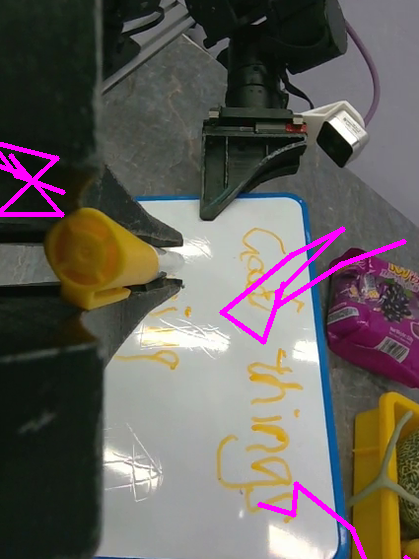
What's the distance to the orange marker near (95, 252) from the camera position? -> 0.068 m
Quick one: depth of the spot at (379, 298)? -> 0.495 m
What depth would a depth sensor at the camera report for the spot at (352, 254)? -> 0.525 m
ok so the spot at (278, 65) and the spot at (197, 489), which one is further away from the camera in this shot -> The spot at (278, 65)
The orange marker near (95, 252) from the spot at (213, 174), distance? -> 0.311 m
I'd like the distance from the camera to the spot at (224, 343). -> 0.293 m
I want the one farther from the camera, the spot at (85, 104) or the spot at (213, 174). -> The spot at (213, 174)
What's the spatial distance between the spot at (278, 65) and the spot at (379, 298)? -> 0.306 m
